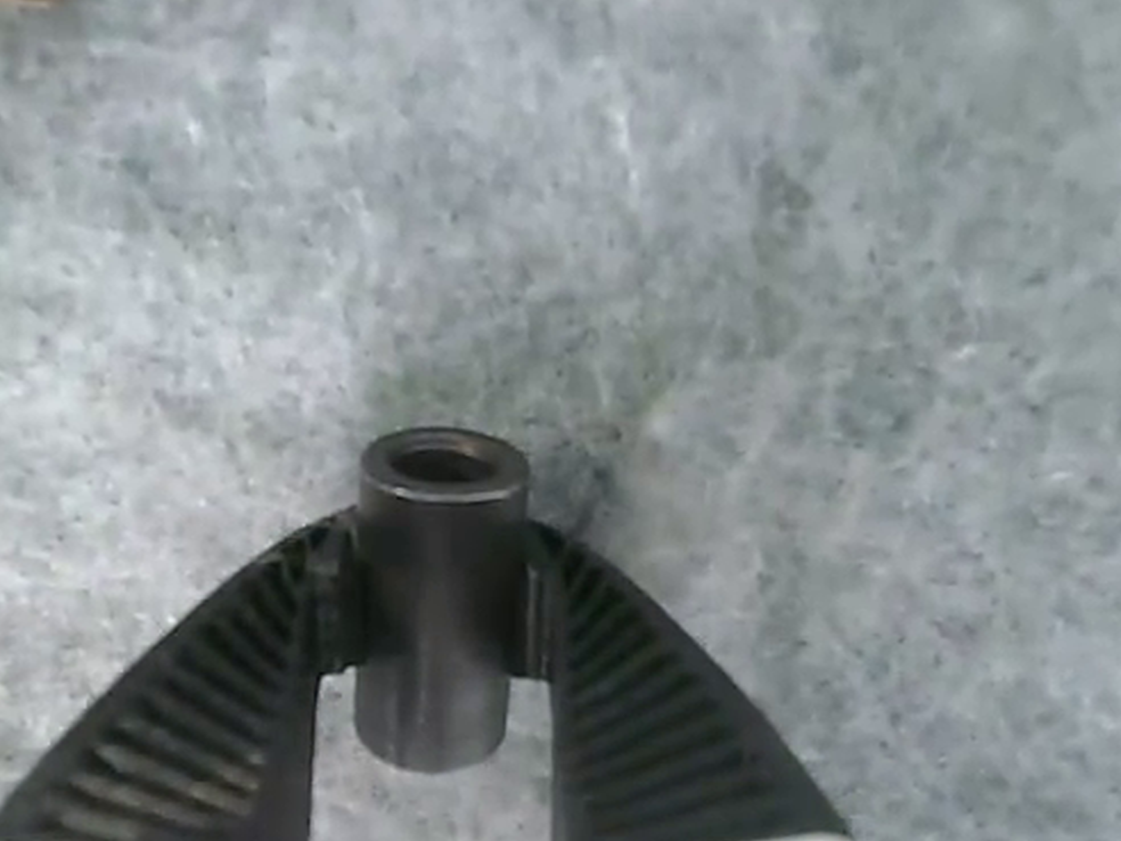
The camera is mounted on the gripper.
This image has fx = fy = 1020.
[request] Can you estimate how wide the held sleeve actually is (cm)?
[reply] The held sleeve: about 1.9 centimeters.
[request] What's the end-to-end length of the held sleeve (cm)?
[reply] Looks like 3.9 centimeters.
